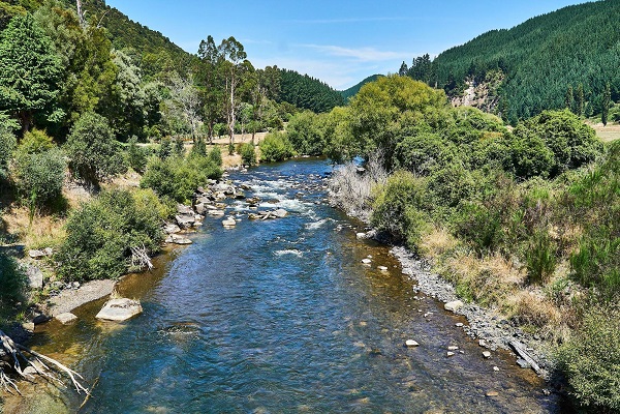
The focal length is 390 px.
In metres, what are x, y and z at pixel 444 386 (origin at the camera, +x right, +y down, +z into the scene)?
(4.68, 6.23, 13.43)

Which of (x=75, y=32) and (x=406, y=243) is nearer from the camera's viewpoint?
(x=406, y=243)

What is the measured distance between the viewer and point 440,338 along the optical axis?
1644 centimetres

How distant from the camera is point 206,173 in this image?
168 ft

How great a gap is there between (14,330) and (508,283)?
2180 cm

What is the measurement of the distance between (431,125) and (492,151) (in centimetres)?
1362

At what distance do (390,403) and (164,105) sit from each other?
7329cm

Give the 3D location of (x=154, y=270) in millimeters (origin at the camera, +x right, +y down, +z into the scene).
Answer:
(-9733, 3977, 24203)

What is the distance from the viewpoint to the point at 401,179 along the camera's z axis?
27750 millimetres

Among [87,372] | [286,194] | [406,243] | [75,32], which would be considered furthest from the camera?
[286,194]

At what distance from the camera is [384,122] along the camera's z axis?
39.5 m

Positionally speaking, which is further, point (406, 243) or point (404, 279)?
point (406, 243)

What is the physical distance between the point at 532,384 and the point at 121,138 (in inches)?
2133

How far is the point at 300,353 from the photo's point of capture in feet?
51.5

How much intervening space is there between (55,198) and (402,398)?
25124 millimetres

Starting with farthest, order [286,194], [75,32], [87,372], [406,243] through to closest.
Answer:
[286,194] → [75,32] → [406,243] → [87,372]

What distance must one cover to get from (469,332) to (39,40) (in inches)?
1342

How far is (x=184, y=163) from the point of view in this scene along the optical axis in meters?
42.9

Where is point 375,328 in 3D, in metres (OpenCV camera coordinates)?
(2.98, 5.52, 17.58)

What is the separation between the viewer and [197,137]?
75.6 m

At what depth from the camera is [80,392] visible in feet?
42.4

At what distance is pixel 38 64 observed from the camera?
2816cm

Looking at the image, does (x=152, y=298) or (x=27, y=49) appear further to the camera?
(x=27, y=49)
